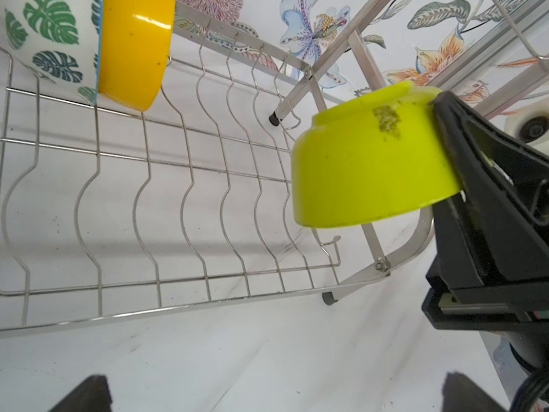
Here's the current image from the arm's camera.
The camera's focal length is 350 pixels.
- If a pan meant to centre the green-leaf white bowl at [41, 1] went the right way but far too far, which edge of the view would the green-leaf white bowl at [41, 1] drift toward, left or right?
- Right
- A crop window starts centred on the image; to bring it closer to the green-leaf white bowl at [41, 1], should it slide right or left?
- Left
